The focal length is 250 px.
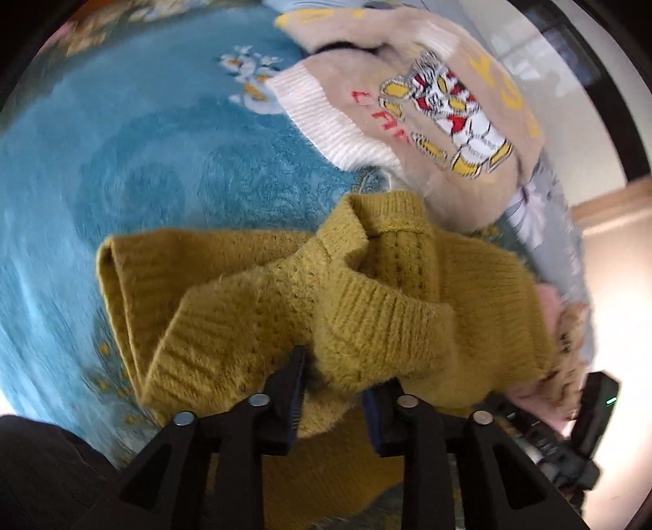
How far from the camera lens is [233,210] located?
7.72 inches

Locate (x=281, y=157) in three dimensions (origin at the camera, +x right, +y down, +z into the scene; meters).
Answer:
(-0.048, -0.127, 0.222)

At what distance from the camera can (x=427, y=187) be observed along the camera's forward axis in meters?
0.228

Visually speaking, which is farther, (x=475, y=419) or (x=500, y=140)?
(x=500, y=140)

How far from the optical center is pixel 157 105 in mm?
177

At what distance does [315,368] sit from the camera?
0.107 meters

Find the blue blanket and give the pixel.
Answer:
(122, 155)

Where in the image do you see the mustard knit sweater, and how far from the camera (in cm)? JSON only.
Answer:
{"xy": [367, 285], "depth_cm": 9.6}

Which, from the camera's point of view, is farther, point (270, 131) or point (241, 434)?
point (270, 131)

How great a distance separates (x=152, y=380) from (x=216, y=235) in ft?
0.330

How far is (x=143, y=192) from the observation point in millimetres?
165

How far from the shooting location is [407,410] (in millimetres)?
72

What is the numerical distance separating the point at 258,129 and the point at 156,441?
0.898 feet

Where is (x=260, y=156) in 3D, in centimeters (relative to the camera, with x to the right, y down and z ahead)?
(-6.8, -12.6, 21.4)

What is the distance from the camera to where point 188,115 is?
0.629ft

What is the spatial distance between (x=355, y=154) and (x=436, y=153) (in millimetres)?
108

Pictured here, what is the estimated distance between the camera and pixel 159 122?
0.177 meters

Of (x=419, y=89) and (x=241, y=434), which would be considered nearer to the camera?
(x=241, y=434)

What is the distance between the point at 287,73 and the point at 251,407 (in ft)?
1.123
